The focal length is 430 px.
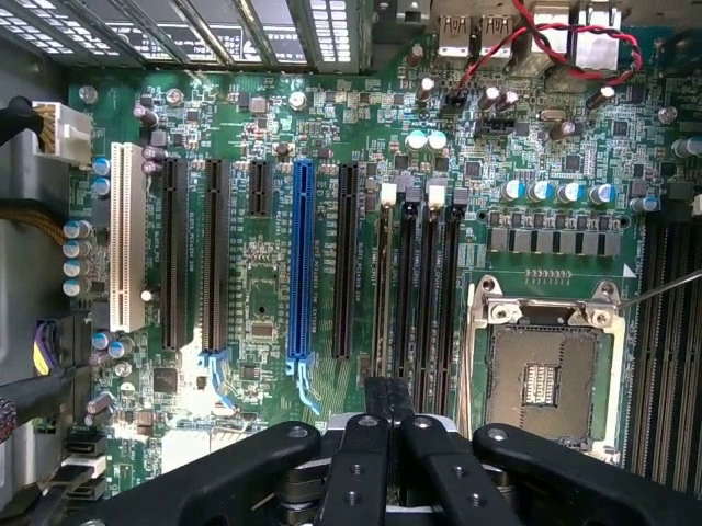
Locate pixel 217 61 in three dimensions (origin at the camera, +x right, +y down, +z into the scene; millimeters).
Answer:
(-60, -93, 194)

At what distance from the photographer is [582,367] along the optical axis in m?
0.203

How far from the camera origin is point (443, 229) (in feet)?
0.656

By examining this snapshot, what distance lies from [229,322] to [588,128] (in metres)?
0.190

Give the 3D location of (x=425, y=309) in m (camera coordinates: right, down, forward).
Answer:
(0.035, 0.019, 0.202)

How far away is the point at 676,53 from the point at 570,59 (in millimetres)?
63

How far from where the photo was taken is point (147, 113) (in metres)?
0.193

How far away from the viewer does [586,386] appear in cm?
20.4

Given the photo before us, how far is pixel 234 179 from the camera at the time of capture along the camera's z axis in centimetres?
20.2

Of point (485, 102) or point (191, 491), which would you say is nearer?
point (191, 491)

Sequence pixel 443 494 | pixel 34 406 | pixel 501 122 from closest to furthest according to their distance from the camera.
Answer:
1. pixel 443 494
2. pixel 34 406
3. pixel 501 122

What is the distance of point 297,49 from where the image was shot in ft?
0.597

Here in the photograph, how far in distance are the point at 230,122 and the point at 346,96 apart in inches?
2.16

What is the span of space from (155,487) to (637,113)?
23.3cm

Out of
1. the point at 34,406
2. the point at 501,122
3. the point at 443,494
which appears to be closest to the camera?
the point at 443,494

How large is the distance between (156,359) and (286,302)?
0.070 meters

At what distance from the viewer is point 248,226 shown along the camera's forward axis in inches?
8.02

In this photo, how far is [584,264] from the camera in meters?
0.201

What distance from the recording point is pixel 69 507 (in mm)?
207

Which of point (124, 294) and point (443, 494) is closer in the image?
point (443, 494)

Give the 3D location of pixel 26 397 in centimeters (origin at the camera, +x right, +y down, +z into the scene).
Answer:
(-10.9, 4.4, 14.4)

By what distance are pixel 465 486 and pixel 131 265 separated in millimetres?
170

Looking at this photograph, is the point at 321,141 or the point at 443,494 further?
the point at 321,141
